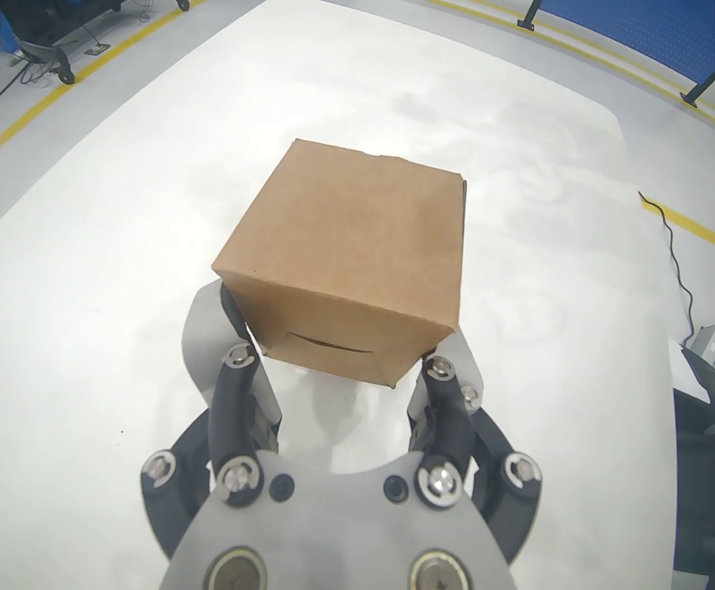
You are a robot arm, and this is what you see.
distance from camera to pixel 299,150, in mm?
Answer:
122 mm
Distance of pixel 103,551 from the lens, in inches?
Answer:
4.9 in
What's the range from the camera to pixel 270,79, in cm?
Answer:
30.4 cm
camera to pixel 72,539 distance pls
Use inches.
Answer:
4.9 in
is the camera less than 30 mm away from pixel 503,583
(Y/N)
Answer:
N
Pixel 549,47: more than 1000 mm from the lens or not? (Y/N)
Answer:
Y
